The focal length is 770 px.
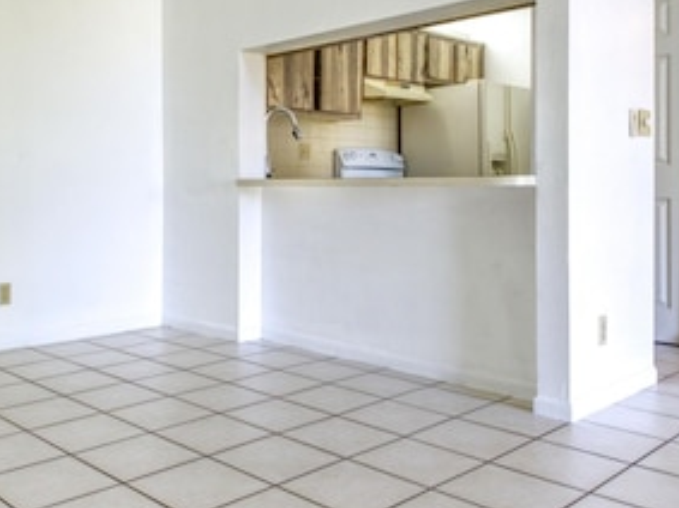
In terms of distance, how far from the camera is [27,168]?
12.5 feet

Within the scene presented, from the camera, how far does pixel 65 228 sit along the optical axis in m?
4.01

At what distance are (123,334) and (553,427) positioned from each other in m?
2.38

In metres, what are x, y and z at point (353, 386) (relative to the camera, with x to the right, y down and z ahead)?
(0.04, 0.55, 3.38)

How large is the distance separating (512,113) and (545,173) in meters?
2.79

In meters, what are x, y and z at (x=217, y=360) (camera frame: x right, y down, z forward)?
(-0.61, 0.50, 3.75)

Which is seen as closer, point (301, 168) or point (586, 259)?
point (586, 259)

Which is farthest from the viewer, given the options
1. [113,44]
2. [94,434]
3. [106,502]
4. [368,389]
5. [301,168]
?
[301,168]

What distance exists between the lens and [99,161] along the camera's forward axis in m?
4.13

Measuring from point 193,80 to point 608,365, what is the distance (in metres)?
2.55

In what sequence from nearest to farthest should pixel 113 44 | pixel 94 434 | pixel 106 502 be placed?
pixel 106 502, pixel 94 434, pixel 113 44

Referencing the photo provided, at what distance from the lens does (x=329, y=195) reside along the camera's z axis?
12.8ft

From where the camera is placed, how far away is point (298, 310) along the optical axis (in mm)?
4078

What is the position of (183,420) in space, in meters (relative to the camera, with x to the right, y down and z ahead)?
(-0.58, 0.60, 2.83)

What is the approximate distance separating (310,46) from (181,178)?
1.13 meters

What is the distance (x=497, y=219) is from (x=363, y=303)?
82cm

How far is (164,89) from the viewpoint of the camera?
14.4 ft

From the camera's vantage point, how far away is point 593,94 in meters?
3.05

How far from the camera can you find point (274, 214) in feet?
13.6

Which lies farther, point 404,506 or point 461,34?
point 461,34

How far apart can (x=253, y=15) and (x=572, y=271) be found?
6.80 ft

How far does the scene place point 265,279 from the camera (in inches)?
166

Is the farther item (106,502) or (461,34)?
(461,34)
